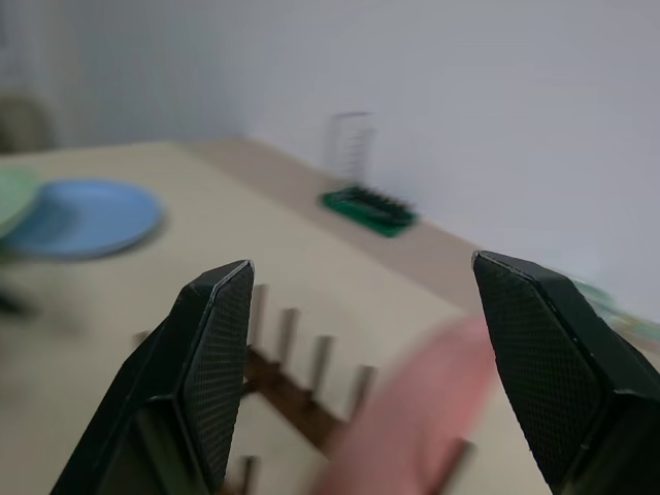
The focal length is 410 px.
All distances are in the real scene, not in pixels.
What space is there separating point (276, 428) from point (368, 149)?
1.790 feet

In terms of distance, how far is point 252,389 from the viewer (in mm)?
354

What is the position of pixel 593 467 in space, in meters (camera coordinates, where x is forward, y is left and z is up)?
(0.062, -0.041, -0.034)

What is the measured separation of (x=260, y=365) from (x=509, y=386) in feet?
1.03

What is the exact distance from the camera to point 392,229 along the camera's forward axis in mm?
663

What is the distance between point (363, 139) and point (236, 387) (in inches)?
27.53

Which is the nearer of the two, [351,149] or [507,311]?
[507,311]

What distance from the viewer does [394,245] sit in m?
0.65

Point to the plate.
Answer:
[413, 423]

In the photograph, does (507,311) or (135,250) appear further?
(135,250)

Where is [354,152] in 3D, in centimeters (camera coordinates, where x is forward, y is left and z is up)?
(74.8, -5.3, 17.4)

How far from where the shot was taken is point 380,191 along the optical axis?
2.497 ft

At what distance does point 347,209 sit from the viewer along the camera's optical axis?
697mm

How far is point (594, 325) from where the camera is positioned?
0.07 m

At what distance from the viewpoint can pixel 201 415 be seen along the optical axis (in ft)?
0.21

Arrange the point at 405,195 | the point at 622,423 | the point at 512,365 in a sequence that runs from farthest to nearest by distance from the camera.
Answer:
the point at 405,195
the point at 512,365
the point at 622,423

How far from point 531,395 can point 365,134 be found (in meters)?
0.70

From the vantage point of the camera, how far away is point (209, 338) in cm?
6.9
